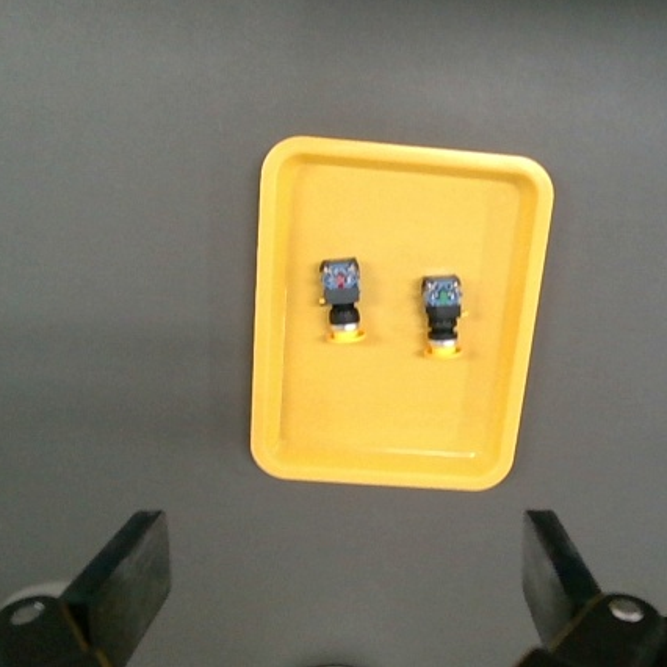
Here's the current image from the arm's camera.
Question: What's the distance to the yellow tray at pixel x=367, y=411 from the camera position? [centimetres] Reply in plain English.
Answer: The distance from the camera to the yellow tray at pixel x=367, y=411 is 62.8 centimetres.

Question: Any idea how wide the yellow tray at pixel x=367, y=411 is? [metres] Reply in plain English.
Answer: In reality, the yellow tray at pixel x=367, y=411 is 0.267 metres wide.

